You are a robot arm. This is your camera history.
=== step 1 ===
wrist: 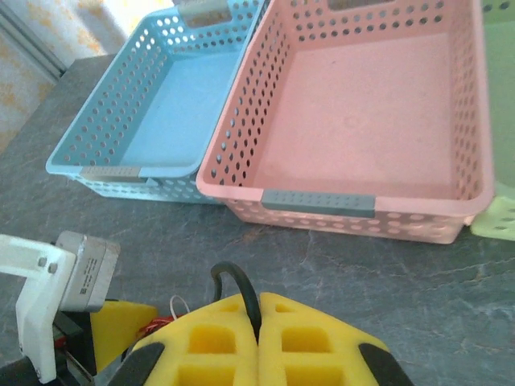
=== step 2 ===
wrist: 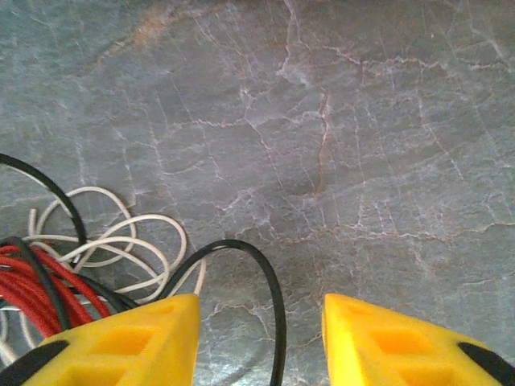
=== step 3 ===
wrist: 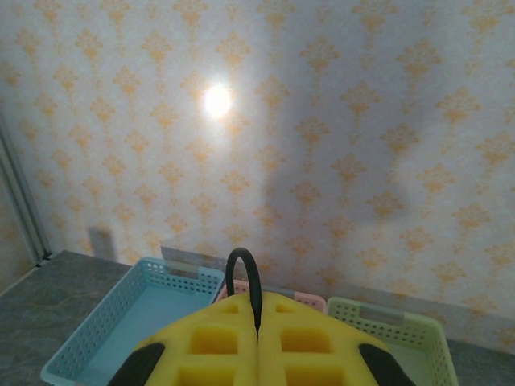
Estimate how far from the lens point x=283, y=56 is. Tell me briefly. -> About 50.3cm from the camera.
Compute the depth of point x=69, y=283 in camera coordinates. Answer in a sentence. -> I'd estimate 75.8cm.
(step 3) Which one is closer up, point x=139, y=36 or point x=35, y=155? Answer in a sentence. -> Point x=139, y=36 is nearer.
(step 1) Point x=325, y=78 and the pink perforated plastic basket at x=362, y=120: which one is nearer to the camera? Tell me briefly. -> Going with the pink perforated plastic basket at x=362, y=120.
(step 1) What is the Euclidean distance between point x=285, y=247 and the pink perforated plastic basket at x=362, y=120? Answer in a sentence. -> It's about 16.2cm.
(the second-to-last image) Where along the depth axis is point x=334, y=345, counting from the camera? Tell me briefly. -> Somewhere near 8.0cm.
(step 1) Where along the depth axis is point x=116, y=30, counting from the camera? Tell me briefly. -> 58.6cm.
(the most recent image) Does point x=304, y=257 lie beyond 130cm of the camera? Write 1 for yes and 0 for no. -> 0
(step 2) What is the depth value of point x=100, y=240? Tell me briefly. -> About 13.4cm.
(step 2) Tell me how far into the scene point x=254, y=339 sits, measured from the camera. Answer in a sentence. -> It's about 12.8cm away.
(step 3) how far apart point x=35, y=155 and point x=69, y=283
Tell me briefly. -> Close to 32.0cm.
